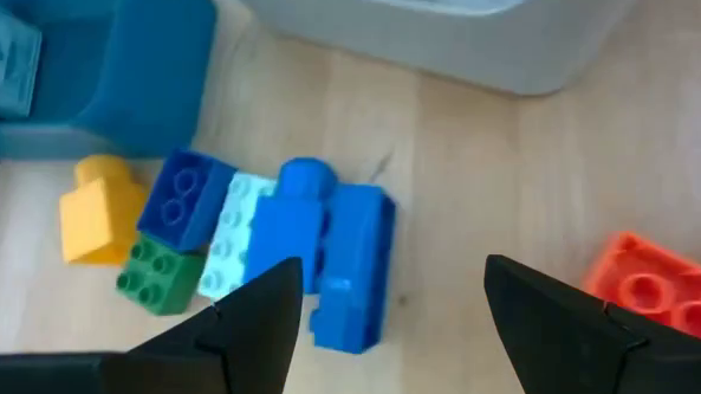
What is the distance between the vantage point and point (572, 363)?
6.8cm

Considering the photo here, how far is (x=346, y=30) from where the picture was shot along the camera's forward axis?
174 millimetres

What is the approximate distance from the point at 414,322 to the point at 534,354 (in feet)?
0.288

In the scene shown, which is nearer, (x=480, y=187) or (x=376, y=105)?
(x=480, y=187)

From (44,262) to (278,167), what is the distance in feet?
0.554

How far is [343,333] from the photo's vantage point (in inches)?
5.61

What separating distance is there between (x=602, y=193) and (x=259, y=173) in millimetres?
160

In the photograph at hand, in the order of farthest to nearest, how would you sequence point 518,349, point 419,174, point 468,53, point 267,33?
point 267,33 → point 419,174 → point 468,53 → point 518,349

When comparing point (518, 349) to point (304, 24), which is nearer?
point (518, 349)

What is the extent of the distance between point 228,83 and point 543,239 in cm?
18.7

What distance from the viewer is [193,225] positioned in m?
0.188

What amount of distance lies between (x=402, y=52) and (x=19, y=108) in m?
0.268

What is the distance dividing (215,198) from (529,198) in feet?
0.483

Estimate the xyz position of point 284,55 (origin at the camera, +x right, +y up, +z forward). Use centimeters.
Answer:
(-3.7, 8.0, 21.8)

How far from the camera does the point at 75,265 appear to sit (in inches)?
9.12

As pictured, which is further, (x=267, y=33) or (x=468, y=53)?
(x=267, y=33)

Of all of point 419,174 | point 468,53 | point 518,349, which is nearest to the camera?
point 518,349

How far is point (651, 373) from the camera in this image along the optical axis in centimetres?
5.2

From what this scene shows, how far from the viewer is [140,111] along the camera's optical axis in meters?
0.183

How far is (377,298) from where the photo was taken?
158 mm

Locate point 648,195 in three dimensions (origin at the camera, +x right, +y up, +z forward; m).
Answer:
(0.118, 0.000, 0.148)

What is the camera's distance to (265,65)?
0.221 meters

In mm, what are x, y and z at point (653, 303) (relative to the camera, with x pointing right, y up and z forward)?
(100, -35, 124)
